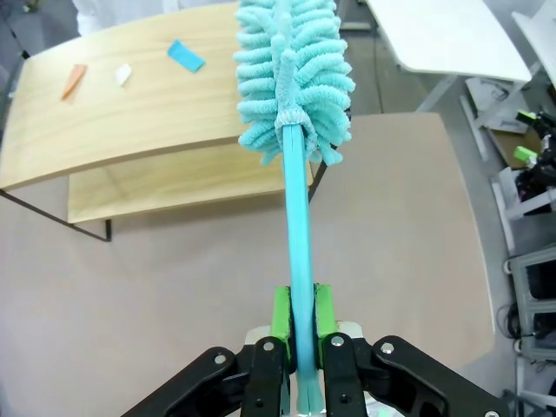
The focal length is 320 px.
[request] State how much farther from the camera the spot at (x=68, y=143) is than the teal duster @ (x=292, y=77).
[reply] About 0.137 metres
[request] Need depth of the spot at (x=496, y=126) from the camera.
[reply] About 1.750 metres
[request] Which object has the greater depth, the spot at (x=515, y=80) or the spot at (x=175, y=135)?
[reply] The spot at (x=515, y=80)
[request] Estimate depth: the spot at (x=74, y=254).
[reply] About 0.565 metres
